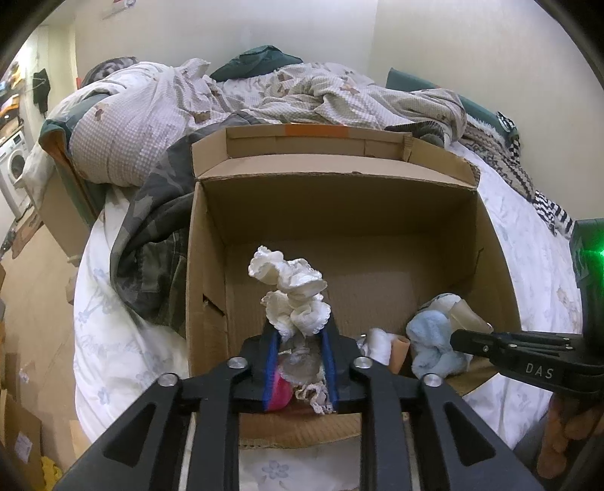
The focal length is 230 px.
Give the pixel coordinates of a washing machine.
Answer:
[13, 165]

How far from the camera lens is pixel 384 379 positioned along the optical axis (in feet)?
0.23

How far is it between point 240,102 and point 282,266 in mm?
755

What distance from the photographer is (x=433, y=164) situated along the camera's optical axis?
27.3 centimetres

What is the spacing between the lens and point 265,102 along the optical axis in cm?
59.3

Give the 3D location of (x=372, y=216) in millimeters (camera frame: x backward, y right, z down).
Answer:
(-237, 77, -44)

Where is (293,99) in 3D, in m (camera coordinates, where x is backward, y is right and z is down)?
(-0.535, -0.016, -0.433)

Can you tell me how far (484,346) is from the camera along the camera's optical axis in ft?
0.42

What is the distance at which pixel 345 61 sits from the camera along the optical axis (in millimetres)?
1187

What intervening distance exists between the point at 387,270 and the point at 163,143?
0.41 m

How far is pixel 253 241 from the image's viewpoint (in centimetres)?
25.9

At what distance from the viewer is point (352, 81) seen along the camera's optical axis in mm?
732

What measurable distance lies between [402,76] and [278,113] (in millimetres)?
1193

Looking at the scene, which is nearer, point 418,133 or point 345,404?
point 345,404

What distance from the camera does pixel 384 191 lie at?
0.20 meters

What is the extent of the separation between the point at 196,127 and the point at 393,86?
4.591 feet

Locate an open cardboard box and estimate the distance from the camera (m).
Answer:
(339,211), 0.225 m

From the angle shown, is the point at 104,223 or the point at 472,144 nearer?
the point at 104,223

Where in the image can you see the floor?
(55, 352)

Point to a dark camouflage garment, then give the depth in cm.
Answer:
[151,234], 22.7 cm

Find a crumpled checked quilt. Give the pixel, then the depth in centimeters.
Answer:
[151, 113], 31.5 centimeters

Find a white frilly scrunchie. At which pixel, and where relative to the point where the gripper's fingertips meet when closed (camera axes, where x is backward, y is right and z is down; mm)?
(290,290), offset (27, -4, -20)

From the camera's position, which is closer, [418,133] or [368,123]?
[418,133]
